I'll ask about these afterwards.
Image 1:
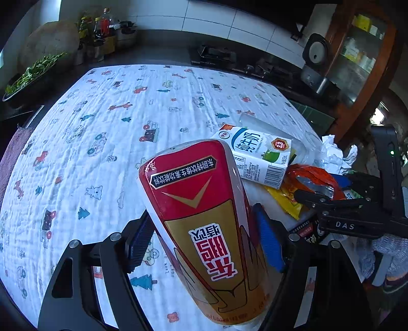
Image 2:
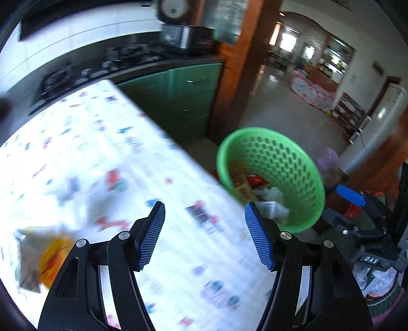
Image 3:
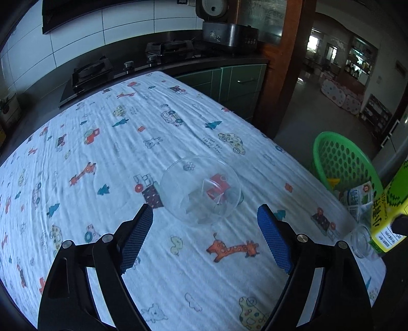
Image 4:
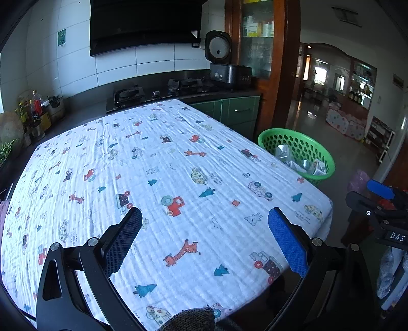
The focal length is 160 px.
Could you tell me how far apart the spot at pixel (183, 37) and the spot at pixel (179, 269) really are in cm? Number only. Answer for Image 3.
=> 122.7
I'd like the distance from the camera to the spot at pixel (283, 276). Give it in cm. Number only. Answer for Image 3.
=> 11.4
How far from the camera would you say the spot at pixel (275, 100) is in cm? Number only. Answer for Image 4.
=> 107.5
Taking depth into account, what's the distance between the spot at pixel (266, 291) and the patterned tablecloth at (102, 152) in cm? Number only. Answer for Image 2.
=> 34.2
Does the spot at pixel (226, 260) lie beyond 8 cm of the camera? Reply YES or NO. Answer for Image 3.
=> YES
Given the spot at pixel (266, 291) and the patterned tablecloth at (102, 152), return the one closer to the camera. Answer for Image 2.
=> spot at pixel (266, 291)
